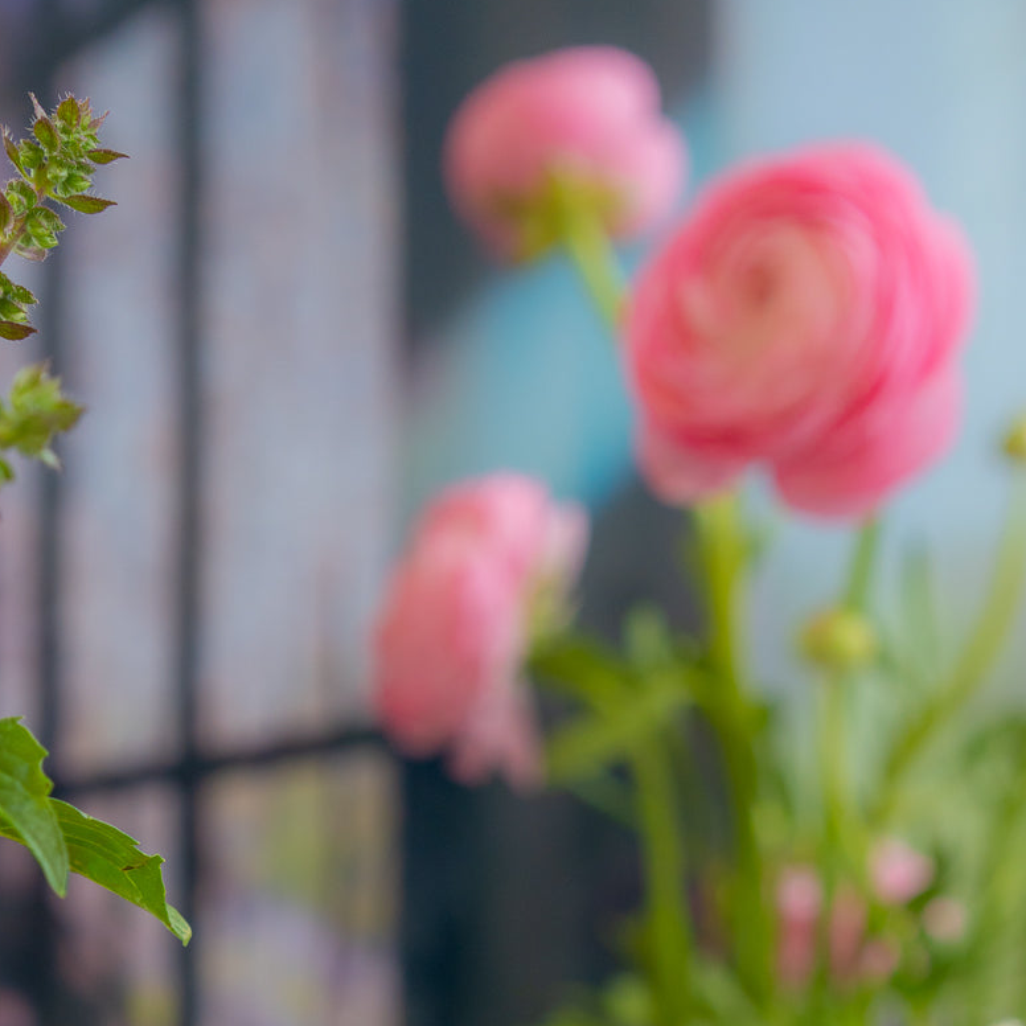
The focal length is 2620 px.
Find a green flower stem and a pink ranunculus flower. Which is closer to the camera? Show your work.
Green flower stem: pixel (731, 715), depth ≈ 51.9 cm
Pink ranunculus flower: pixel (804, 332), depth ≈ 45.8 cm
Compare the depths: 45.8 < 51.9
Answer: pink ranunculus flower
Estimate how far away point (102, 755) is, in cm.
63.4
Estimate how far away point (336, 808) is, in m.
0.645
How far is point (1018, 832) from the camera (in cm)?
52.0
